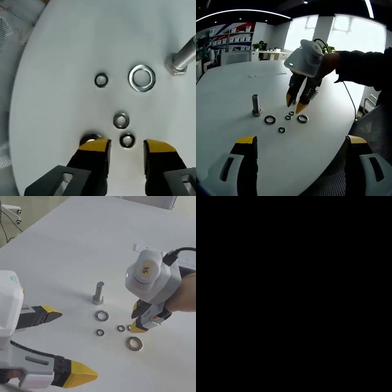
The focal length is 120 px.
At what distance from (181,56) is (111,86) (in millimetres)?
90

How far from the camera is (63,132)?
15.3 centimetres

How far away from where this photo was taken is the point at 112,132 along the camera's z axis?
143 mm

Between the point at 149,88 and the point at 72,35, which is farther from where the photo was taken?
the point at 72,35

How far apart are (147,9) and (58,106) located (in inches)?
8.16

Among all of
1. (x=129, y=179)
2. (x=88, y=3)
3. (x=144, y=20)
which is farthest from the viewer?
(x=88, y=3)

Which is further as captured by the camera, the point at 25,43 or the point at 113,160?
the point at 25,43

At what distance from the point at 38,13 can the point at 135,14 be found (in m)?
0.201

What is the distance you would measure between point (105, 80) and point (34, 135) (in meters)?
0.131

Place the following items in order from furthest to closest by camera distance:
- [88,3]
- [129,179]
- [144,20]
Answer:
[88,3] > [144,20] > [129,179]

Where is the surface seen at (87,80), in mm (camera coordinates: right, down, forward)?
(-14, -22, 156)

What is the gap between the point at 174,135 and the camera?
12.8cm

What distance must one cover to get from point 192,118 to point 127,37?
0.472 ft

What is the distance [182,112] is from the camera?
0.130 m

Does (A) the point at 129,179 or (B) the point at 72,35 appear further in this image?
(B) the point at 72,35

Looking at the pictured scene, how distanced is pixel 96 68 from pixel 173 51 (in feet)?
0.363

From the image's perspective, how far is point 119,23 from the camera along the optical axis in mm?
160

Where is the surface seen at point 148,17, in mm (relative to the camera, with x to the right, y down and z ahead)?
(75, -126, 154)

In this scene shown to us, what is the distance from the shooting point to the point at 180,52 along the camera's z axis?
0.349ft

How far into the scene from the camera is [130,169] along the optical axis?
13.3cm

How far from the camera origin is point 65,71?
0.538 ft

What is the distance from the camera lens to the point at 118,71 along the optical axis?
0.495 feet

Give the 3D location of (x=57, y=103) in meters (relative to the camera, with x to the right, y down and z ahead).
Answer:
(-0.054, 0.008, 0.160)
